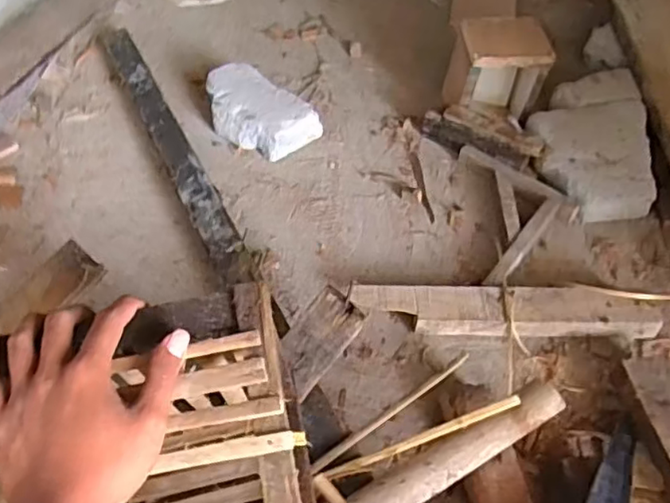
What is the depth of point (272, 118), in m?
1.08
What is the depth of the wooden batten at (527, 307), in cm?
85.5
